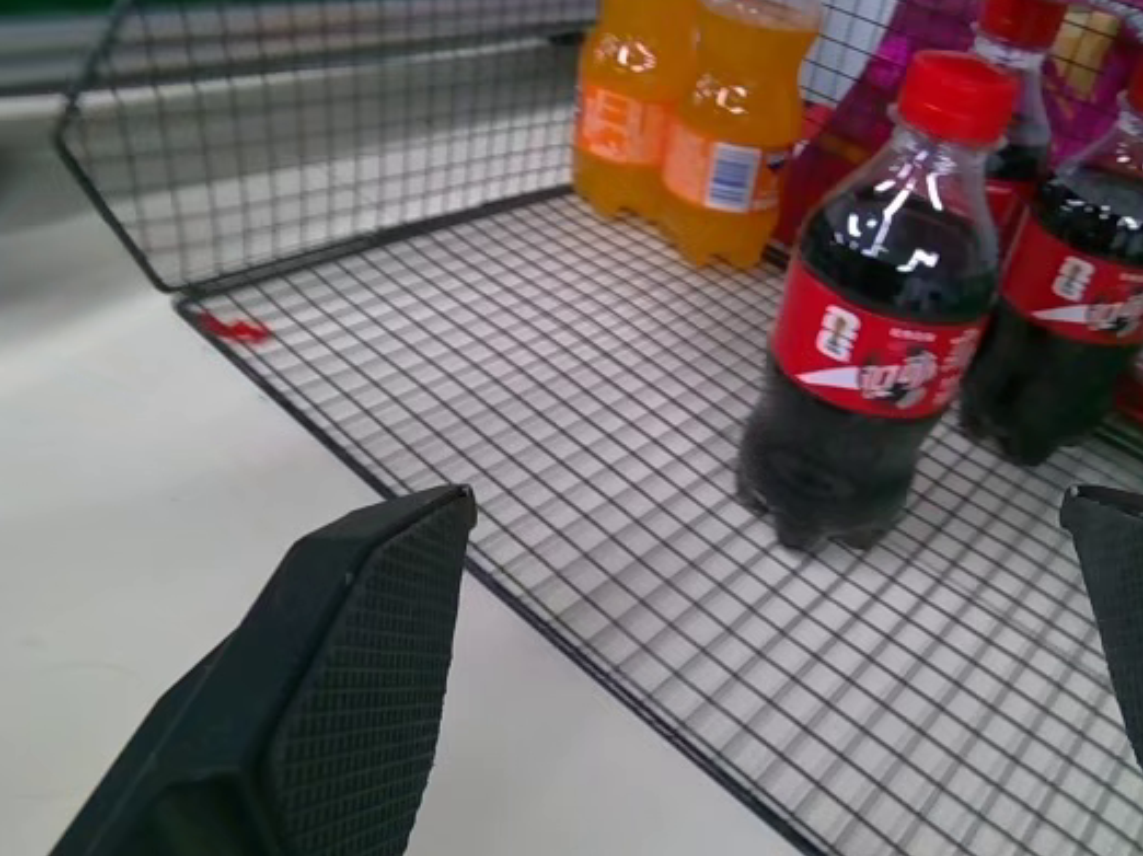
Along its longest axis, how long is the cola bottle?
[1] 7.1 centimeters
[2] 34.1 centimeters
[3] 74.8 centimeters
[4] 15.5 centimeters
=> 4
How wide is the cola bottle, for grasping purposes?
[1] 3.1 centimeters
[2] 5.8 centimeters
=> 2
